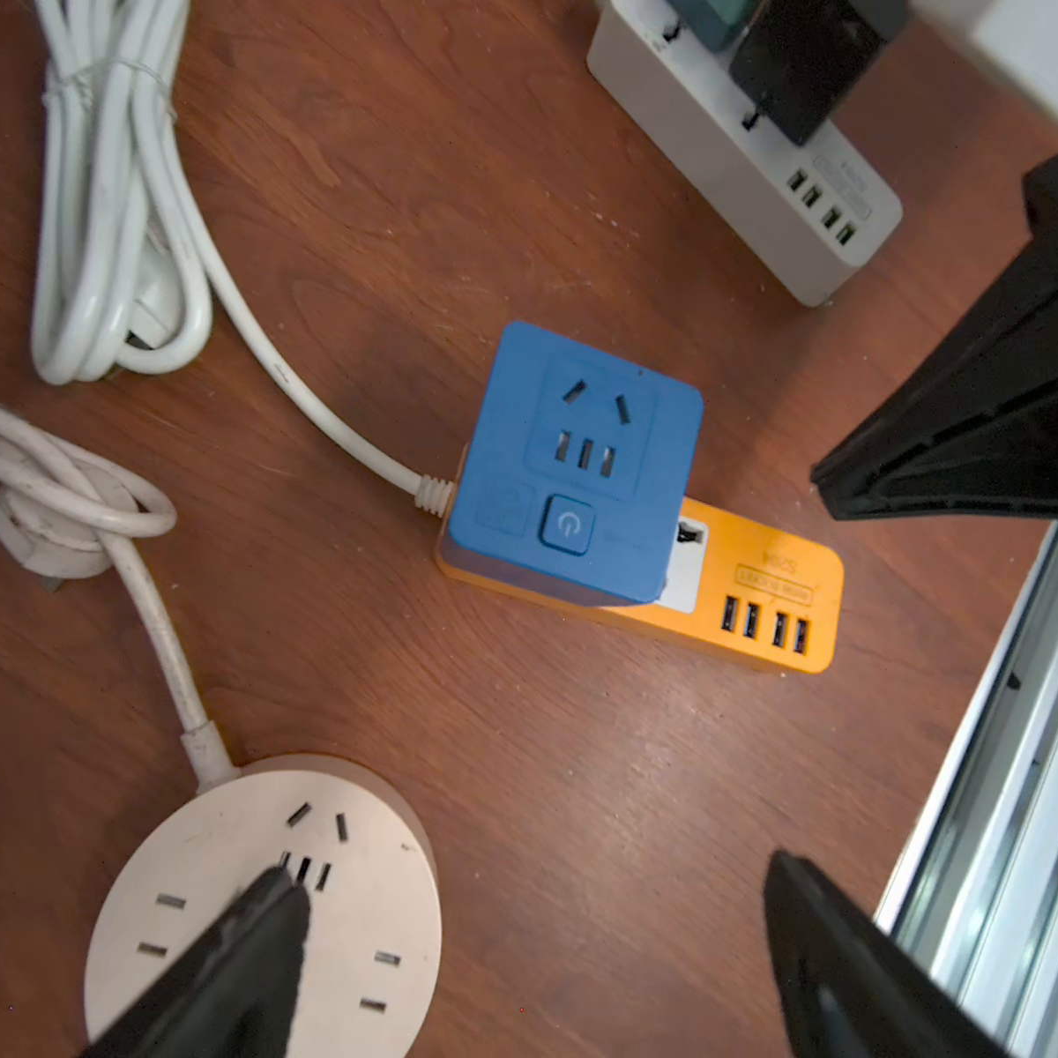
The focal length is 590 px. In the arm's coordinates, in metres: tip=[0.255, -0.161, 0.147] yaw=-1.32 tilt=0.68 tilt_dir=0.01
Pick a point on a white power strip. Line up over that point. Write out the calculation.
White power strip: pixel (811, 204)
Going straight down, the gripper lands at: (477, 748)
Error right in the picture ≈ 0.143 m
Error up in the picture ≈ 0.220 m
Picture right, in the arm's axes = (cos(yaw), sin(yaw)) = (cos(-1.32), sin(-1.32)) = (0.248, -0.969)
Picture up, in the arm's axes = (-sin(yaw), cos(yaw)) = (0.969, 0.248)
Move = error right * picture right + error up * picture up = 0.143 * (0.248, -0.969) + 0.220 * (0.969, 0.248) = (0.249, -0.084) m
New position = tip + move = (0.255, -0.161) + (0.249, -0.084) = (0.504, -0.245) m
Distance to move = sqrt(0.249^2 + (-0.084)^2) = 0.263 m
Already lined up (within 0.02 m)? 0.263 >= 0.02, so no
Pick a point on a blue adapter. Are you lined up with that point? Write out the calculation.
Blue adapter: pixel (576, 472)
Going straight down, the gripper lands at: (477, 748)
Error right in the picture ≈ 0.017 m
Error up in the picture ≈ 0.077 m
Picture right, in the arm's axes = (cos(yaw), sin(yaw)) = (cos(-1.32), sin(-1.32)) = (0.248, -0.969)
Picture up, in the arm's axes = (-sin(yaw), cos(yaw)) = (0.969, 0.248)
Move = error right * picture right + error up * picture up = 0.017 * (0.248, -0.969) + 0.077 * (0.969, 0.248) = (0.079, 0.003) m
New position = tip + move = (0.255, -0.161) + (0.079, 0.003) = (0.334, -0.158) m
Distance to move = sqrt(0.079^2 + 0.003^2) = 0.079 m
Lined up (within 0.02 m)? 0.079 >= 0.02, so no
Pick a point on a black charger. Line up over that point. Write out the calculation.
Black charger: pixel (811, 46)
Going straight down, the gripper lands at: (477, 748)
Error right in the picture ≈ 0.120 m
Error up in the picture ≈ 0.251 m
Picture right, in the arm's axes = (cos(yaw), sin(yaw)) = (cos(-1.32), sin(-1.32)) = (0.248, -0.969)
Picture up, in the arm's axes = (-sin(yaw), cos(yaw)) = (0.969, 0.248)
Move = error right * picture right + error up * picture up = 0.120 * (0.248, -0.969) + 0.251 * (0.969, 0.248) = (0.273, -0.054) m
New position = tip + move = (0.255, -0.161) + (0.273, -0.054) = (0.528, -0.215) m
Distance to move = sqrt(0.273^2 + (-0.054)^2) = 0.278 m
Already lined up (within 0.02 m)? 0.278 >= 0.02, so no
